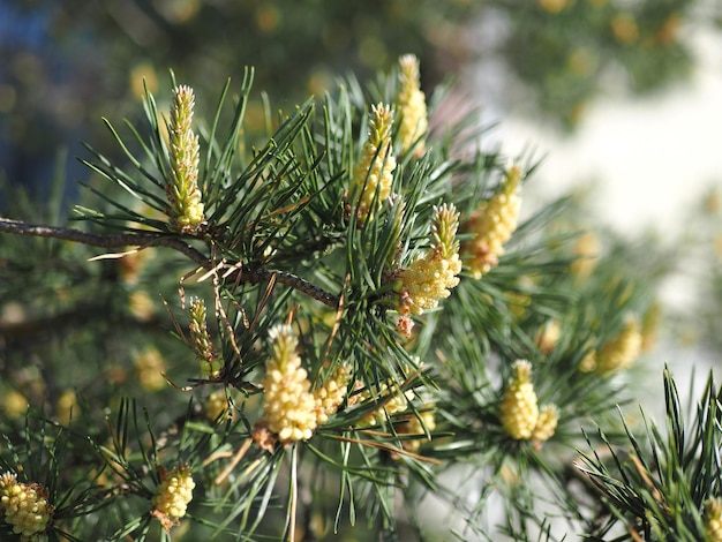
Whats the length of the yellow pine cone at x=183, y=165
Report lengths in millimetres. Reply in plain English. The longest side of the yellow pine cone at x=183, y=165 is approximately 48 mm.
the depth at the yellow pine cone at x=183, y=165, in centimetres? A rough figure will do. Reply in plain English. The depth of the yellow pine cone at x=183, y=165 is 35 cm.
